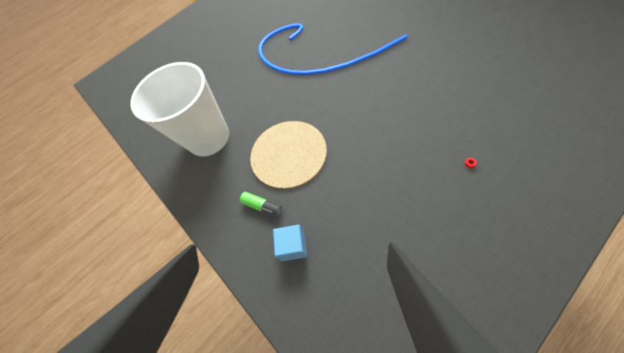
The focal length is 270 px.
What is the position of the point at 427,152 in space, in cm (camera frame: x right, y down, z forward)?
(13.6, -2.8, 32.3)

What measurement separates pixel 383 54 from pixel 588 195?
29.3cm

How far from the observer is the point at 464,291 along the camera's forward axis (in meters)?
0.253

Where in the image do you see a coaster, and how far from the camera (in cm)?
(288, 154), 34.8 cm

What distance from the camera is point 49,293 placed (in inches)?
51.34

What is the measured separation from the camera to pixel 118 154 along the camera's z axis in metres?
1.637

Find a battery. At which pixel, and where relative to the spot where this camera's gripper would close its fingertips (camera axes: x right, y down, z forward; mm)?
(261, 204), offset (-48, -8, 172)

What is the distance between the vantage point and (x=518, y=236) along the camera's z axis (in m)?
0.267

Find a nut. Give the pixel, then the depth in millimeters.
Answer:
(472,161), 306 millimeters

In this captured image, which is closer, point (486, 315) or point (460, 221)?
point (486, 315)

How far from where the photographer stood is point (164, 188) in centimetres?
36.1

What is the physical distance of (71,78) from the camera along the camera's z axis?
81.38 inches

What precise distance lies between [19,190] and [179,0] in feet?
6.019

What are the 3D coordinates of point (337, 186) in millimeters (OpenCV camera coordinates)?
(30, 12, 322)

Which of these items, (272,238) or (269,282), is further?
(272,238)

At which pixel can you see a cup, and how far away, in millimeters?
[174, 96], 353 millimeters

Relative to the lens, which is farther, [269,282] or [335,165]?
[335,165]

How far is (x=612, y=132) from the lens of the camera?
0.298 m

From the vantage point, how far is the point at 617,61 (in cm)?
33.6

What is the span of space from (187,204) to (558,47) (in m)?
0.523

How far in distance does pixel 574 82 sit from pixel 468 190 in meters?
0.202

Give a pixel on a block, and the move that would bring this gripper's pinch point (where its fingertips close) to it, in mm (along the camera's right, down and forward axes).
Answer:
(289, 243), offset (-13, 26, 133)
